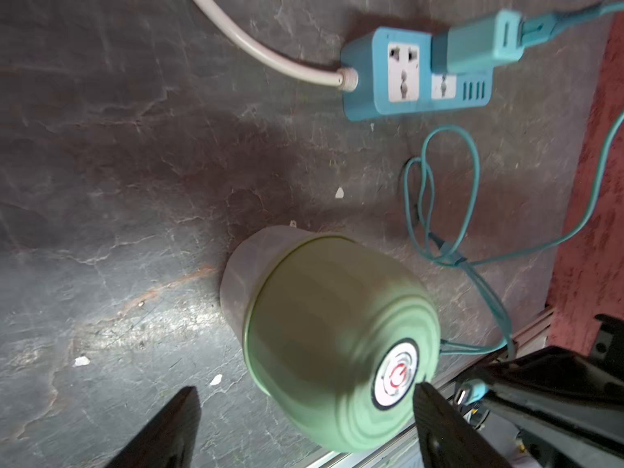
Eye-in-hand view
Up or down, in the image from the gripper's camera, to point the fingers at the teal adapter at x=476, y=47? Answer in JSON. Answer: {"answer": "up"}
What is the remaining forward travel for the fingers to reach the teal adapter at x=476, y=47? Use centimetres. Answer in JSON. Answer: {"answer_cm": 15.2}
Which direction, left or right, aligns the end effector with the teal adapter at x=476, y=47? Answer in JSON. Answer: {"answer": "right"}
